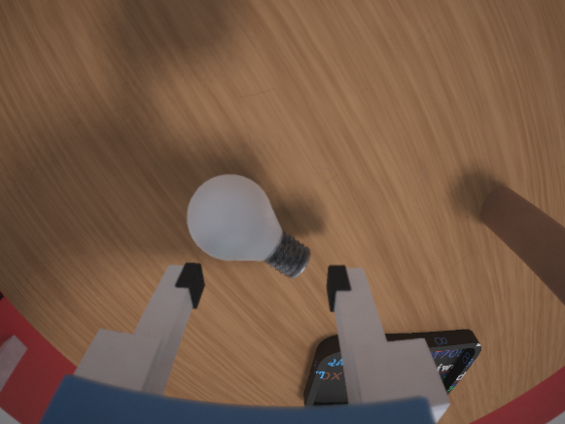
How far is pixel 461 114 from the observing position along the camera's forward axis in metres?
0.126

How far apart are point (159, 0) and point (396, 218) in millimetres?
153

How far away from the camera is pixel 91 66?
116 mm

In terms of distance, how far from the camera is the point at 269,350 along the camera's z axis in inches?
7.64

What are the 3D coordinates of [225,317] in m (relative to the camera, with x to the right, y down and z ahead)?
(-0.035, 0.065, 0.180)

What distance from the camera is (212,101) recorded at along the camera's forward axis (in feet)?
0.412

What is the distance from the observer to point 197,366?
0.204 m

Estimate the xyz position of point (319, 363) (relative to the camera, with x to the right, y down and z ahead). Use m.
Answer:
(0.023, 0.096, 0.179)

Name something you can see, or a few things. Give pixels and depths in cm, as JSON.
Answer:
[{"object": "bulb", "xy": [242, 226], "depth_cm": 11.4}, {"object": "cylinder", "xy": [548, 252], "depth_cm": 9.5}]

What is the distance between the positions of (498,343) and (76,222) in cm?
32.7

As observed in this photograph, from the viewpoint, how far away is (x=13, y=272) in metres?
0.172

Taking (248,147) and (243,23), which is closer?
(243,23)

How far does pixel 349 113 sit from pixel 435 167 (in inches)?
2.03

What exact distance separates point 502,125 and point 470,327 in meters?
0.148

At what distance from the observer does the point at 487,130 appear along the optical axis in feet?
0.422

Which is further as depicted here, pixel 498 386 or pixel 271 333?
pixel 498 386

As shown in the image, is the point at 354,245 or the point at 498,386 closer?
the point at 354,245

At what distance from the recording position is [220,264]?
0.162m
